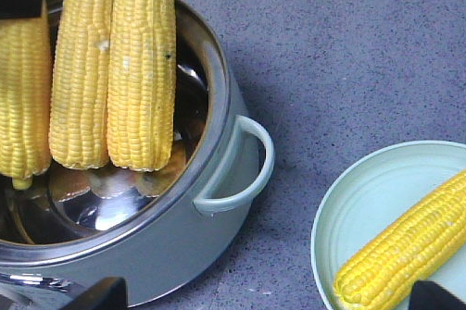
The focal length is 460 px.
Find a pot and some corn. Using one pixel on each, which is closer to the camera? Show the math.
Pot: at (151, 230), depth ≈ 29.1 cm
Corn: at (377, 278), depth ≈ 33.4 cm
Comparison: 29.1 < 33.4
Answer: pot
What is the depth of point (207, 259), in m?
0.368
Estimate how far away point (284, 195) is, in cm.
43.0
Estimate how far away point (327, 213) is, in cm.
39.3
